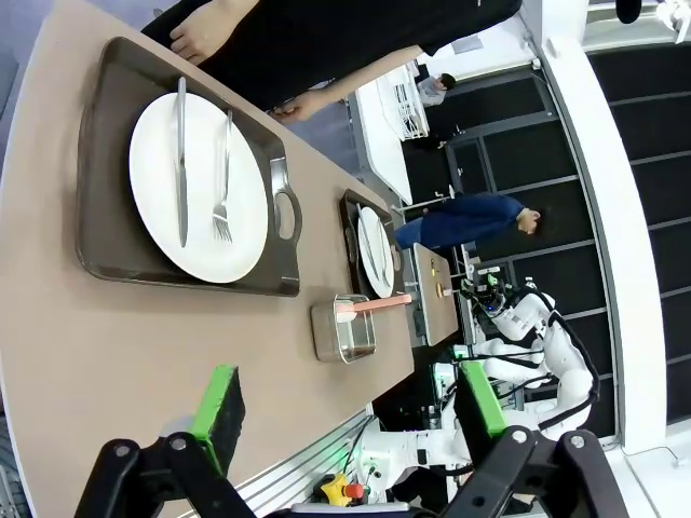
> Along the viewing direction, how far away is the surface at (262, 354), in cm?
54.9 centimeters
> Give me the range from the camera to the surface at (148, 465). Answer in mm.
88 millimeters
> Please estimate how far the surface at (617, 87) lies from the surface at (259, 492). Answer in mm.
4719 millimeters
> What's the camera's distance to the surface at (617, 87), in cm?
323.5 centimeters
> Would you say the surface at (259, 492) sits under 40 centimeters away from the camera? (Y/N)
N
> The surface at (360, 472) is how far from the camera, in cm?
103.4 centimeters
